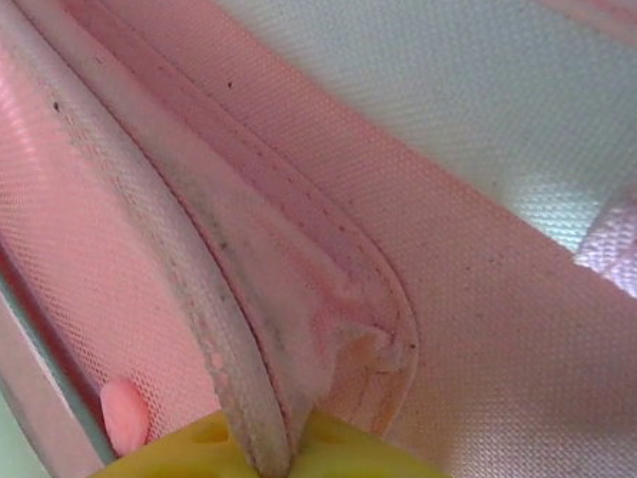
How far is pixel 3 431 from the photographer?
63.4cm

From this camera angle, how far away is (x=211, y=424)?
0.080 m

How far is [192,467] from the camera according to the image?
0.232 feet

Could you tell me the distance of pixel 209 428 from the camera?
8.1 cm

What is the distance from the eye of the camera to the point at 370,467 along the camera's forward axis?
0.073 m

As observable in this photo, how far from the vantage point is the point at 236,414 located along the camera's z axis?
2.86 inches
